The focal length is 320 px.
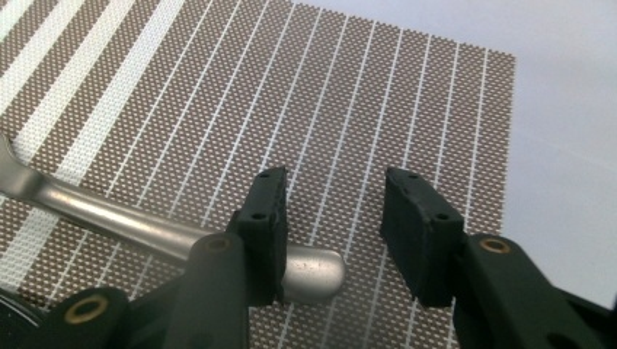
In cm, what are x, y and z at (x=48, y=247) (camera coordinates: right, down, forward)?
(-9.1, 2.6, 10.9)

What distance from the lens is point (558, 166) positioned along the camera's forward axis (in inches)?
4.76

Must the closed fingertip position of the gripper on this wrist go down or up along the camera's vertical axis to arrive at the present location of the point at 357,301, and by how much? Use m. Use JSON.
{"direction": "down", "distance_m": 0.036}

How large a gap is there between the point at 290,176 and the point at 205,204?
1.27 inches

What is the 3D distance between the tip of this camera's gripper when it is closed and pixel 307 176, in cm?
1.2

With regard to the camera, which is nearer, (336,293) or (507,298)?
(507,298)

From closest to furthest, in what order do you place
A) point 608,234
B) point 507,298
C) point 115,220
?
1. point 507,298
2. point 115,220
3. point 608,234

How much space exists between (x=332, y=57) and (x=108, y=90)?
0.314 feet

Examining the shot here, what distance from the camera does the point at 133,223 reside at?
90 millimetres

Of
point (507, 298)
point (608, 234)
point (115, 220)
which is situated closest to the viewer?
point (507, 298)

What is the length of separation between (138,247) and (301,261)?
0.158ft

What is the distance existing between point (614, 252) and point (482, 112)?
66mm

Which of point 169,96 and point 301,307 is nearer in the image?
point 301,307

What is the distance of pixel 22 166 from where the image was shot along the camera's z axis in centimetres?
9.6

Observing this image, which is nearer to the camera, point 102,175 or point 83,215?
point 83,215

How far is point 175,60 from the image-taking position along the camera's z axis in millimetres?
136

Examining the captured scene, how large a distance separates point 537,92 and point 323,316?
12.6cm

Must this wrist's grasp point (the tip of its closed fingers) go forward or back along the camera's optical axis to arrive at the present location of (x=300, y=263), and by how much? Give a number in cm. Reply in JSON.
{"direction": "back", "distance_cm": 2.7}

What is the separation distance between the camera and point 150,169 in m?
0.119

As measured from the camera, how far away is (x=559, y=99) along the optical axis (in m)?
0.131

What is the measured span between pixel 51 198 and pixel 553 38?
0.205 m

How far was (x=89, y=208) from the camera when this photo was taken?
0.301ft

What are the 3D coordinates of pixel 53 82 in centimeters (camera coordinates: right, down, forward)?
(-10.8, -3.9, 13.3)

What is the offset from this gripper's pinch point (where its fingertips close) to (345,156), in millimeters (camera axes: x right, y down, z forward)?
(6, -13, 9)

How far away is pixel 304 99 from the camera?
13.0 cm

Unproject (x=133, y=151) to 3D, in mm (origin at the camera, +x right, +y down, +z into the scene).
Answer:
(-68, -8, 122)

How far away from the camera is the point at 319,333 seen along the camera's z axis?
0.331ft
